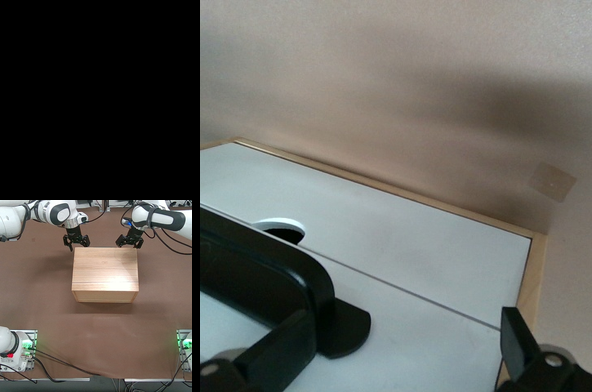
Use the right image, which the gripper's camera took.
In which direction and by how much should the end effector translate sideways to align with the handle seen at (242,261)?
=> left: 3.4 inches
